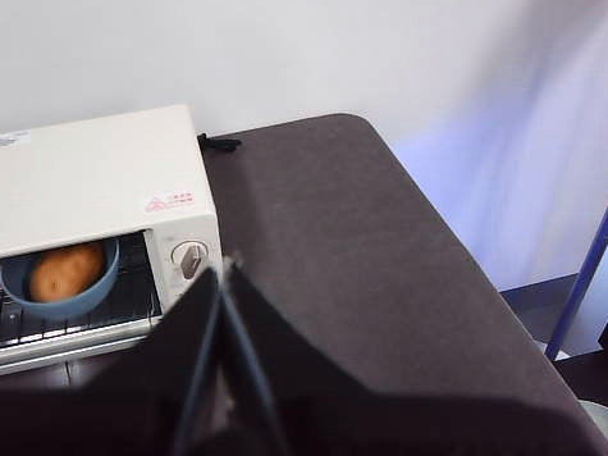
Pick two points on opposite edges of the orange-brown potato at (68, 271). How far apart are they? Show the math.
Actual size ≈ 7.1 cm
Endpoints: (29, 280), (101, 265)
Size in the image = √((101 − 29)² + (280 − 265)²) = 74 px
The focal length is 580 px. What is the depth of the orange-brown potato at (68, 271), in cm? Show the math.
Depth = focal length × actual size / size in the image = 580 × 7.1 / 74 = 55.6 cm
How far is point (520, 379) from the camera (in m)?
0.621
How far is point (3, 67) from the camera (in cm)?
84.6
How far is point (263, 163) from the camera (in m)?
0.942
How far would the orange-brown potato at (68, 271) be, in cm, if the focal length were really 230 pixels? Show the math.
Depth = focal length × actual size / size in the image = 230 × 7.1 / 74 = 22.1 cm
